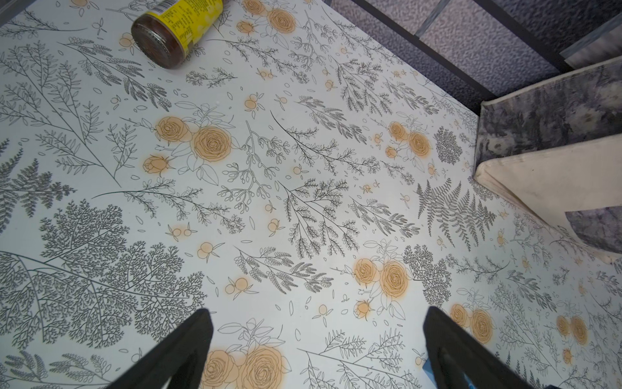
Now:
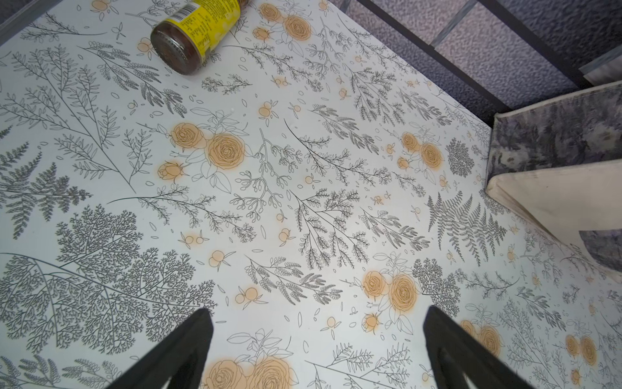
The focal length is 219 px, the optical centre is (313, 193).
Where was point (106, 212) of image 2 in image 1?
[91, 207]
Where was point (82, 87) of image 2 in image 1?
[63, 83]
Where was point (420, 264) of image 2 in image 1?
[410, 251]
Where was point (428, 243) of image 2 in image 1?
[418, 230]
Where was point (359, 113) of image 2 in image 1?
[346, 104]
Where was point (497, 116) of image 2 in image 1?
[483, 104]
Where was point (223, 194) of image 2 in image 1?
[210, 187]
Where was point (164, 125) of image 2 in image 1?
[148, 119]
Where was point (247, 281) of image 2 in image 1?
[237, 271]
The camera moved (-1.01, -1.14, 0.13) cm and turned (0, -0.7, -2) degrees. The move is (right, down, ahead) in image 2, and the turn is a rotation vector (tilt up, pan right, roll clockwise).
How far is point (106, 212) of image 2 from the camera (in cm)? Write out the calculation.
Match in image 1: (91, 207)
Lens distortion: small
Corrected for the turn = (91, 207) rotated by (0, 0.7, 2) degrees = (96, 199)
Parallax in y = 199 − 212 = -13 px
Pixels from centre = 199 − 193 = 6 px
Depth = (focal length × move down − pixels from centre × move ahead) / parallax = (219 × (-1.14) − 6 × 0.13) / (-13) = (-249.66 − 0.78) / (-13) = -250.44 / (-13) = 19.3 cm
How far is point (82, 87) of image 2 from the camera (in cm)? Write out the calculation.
Match in image 1: (63, 83)
Lens distortion: small, but non-square pixels can throw off triangulation
Estimated depth ≈ 20.7 cm
